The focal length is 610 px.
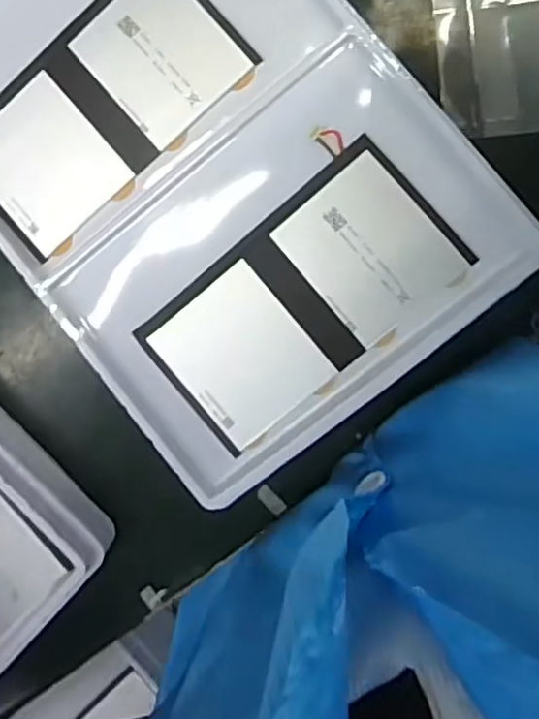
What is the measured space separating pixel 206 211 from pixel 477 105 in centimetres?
18.3

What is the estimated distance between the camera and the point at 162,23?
11.88 inches

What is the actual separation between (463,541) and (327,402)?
10.7 cm

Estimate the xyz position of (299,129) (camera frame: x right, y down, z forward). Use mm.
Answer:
(17, -127, 320)

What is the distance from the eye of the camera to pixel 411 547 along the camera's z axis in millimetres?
297

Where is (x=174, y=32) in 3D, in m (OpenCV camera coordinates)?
(-0.052, -0.181, 0.303)

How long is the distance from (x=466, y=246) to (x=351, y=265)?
62mm

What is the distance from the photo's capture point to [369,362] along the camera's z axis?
0.363 meters

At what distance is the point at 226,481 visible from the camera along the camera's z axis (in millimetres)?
386

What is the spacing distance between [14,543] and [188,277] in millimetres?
217

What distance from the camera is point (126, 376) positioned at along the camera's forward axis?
1.208 feet

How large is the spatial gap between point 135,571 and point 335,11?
396mm

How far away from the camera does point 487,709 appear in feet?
0.748

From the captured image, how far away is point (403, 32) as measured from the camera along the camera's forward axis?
1.130 ft

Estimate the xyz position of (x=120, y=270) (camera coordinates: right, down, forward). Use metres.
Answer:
(-0.087, -0.054, 0.352)

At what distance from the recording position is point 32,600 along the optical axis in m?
0.451

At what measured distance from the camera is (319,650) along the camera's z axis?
244 millimetres

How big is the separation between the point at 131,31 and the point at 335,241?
0.543 feet
